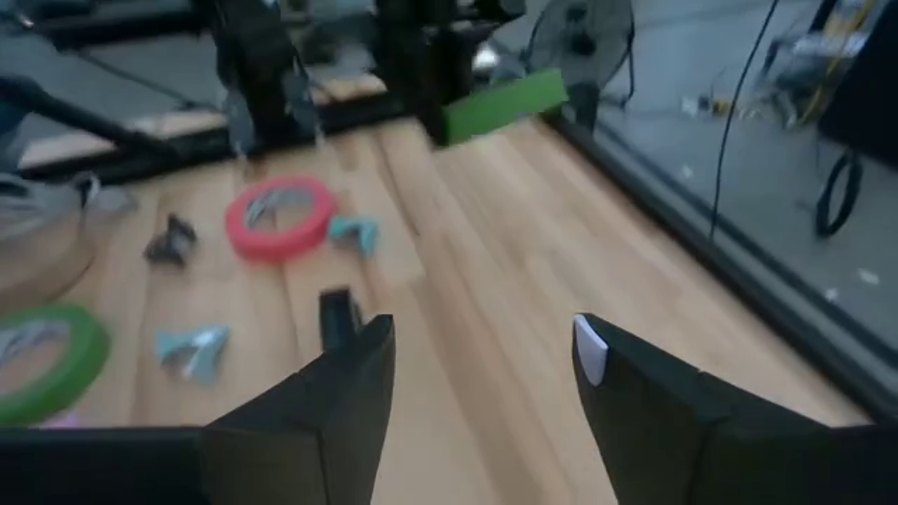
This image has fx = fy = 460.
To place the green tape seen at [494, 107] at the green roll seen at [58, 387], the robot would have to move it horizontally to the left in the image.
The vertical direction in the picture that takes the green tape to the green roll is down.
